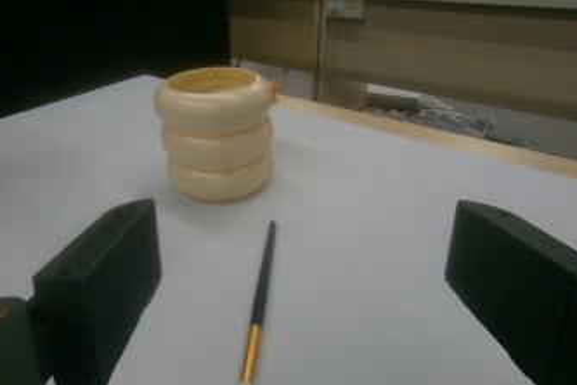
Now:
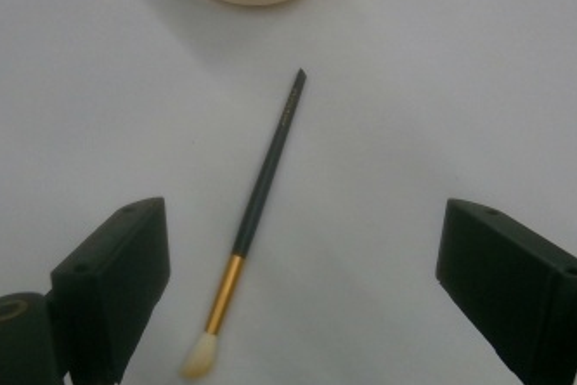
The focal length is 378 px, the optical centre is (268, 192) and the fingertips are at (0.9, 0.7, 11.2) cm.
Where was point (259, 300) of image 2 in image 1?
[281, 354]
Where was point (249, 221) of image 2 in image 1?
[259, 301]
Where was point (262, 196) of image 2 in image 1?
[265, 285]
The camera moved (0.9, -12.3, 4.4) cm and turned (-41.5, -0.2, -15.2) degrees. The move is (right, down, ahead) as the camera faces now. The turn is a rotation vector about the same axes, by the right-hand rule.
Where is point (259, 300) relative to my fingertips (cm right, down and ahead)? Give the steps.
In image 1: (281, 354)
Lens distortion: small
Without the rotation = (281, 354) rotated by (41.5, 0.2, 15.2) degrees = (277, 68)
Parallax in y = 68 − 300 = -232 px
Pixels from centre = 68 − 192 = -124 px
Depth = (focal length × move down − pixels from centre × move ahead) ÷ parallax = (378 × (-12.3) − (-124) × 4.4) ÷ (-232) = (-4649.4 − (-545.6)) ÷ (-232) = -4103.8 ÷ (-232) = 17.7 cm
Right of the camera = (x − centre x) × depth ÷ focal length = (259 − 268) × 17.7 ÷ 378 = -0.4 cm
Down from the camera = (y − centre y) × depth ÷ focal length = (300 − 192) × 17.7 ÷ 378 = 5.1 cm
From the fingertips = (right, down, depth) − fingertips = (-0.4, 5.1, 17.7) − (0.9, 0.7, 11.2) = (-1.3, 4.4, 6.5) cm
Is that point where the fingertips would close? no
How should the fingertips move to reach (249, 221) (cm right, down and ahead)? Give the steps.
In image 1: (259, 301)
Lens distortion: small
Without the rotation = (259, 301) rotated by (41.5, 0.2, 15.2) degrees = (269, 9)
Parallax in y = 9 − 221 = -212 px
Pixels from centre = 9 − 192 = -183 px
Depth = (focal length × move down − pixels from centre × move ahead) ÷ parallax = (378 × (-12.3) − (-183) × 4.4) ÷ (-212) = (-4649.4 − (-805.2)) ÷ (-212) = -3844.2 ÷ (-212) = 18.1 cm
Right of the camera = (x − centre x) × depth ÷ focal length = (249 − 268) × 18.1 ÷ 378 = -0.9 cm
Down from the camera = (y − centre y) × depth ÷ focal length = (221 − 192) × 18.1 ÷ 378 = 1.4 cm
From the fingertips = (right, down, depth) − fingertips = (-0.9, 1.4, 18.1) − (0.9, 0.7, 11.2) = (-1.8, 0.7, 6.9) cm
Is that point where the fingertips would close? no
